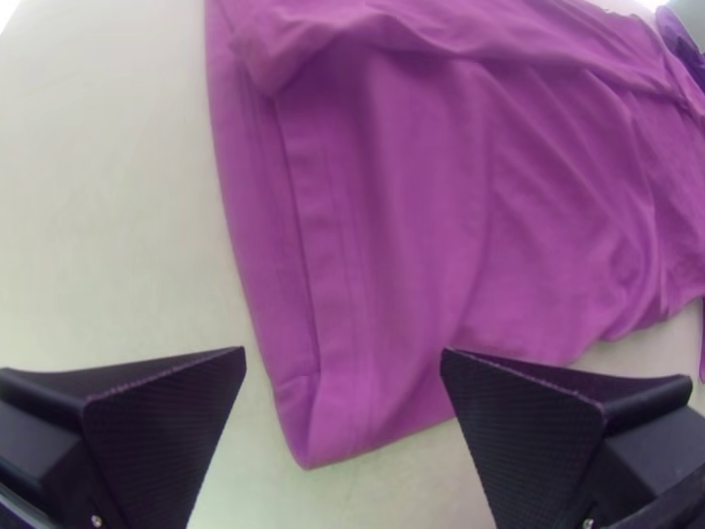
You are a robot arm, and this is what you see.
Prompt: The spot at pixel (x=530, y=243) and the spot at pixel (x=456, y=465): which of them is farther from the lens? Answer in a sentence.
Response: Between the spot at pixel (x=530, y=243) and the spot at pixel (x=456, y=465), the more distant from the lens is the spot at pixel (x=530, y=243).

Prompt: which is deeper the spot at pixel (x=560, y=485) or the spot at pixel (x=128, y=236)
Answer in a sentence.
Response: Of the spot at pixel (x=560, y=485) and the spot at pixel (x=128, y=236), the camera is farther from the spot at pixel (x=128, y=236).

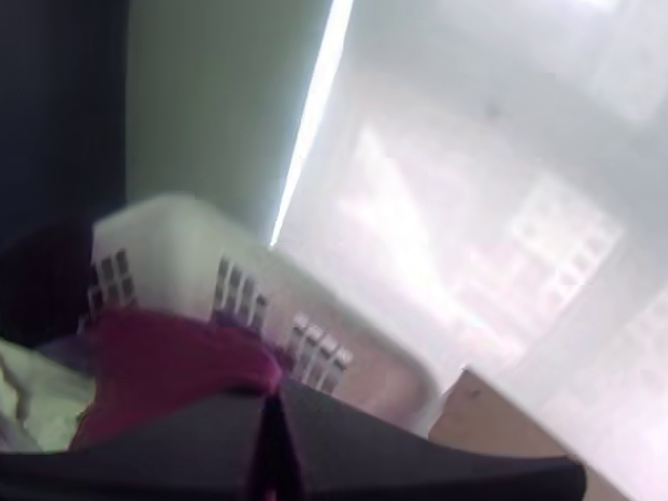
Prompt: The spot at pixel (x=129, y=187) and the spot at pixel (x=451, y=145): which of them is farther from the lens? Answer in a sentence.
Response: Between the spot at pixel (x=129, y=187) and the spot at pixel (x=451, y=145), the more distant from the lens is the spot at pixel (x=129, y=187).

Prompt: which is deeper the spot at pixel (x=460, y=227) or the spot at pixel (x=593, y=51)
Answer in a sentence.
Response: Of the spot at pixel (x=460, y=227) and the spot at pixel (x=593, y=51), the camera is farther from the spot at pixel (x=460, y=227).

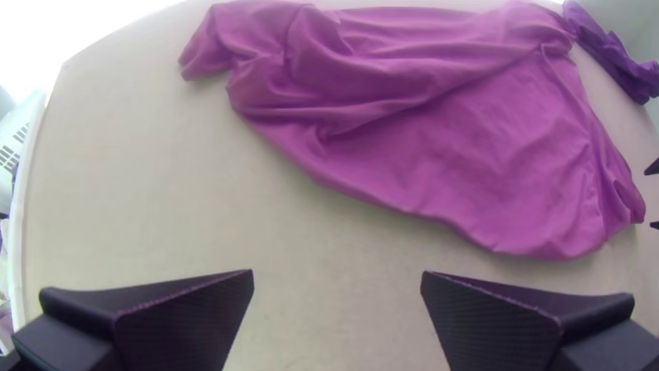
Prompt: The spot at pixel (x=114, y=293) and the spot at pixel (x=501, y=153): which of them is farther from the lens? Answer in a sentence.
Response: Between the spot at pixel (x=114, y=293) and the spot at pixel (x=501, y=153), the more distant from the lens is the spot at pixel (x=501, y=153).

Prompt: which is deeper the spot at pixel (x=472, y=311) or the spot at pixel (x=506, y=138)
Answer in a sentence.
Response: Of the spot at pixel (x=472, y=311) and the spot at pixel (x=506, y=138), the camera is farther from the spot at pixel (x=506, y=138).

